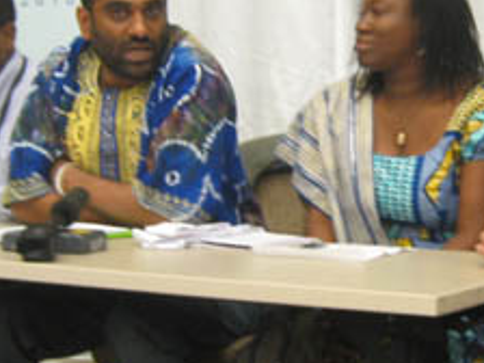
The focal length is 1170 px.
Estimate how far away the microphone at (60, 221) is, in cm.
235.2
